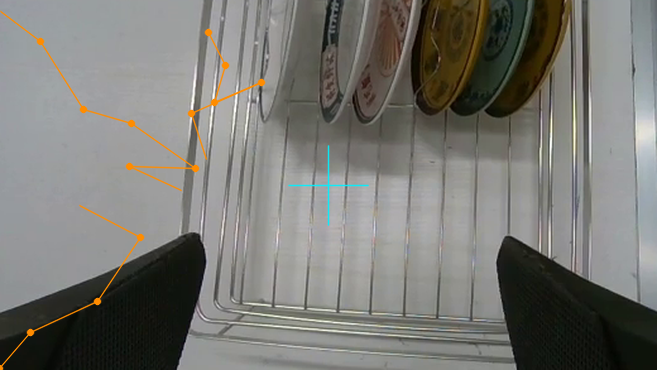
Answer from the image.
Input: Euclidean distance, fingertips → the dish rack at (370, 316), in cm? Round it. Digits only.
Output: 33
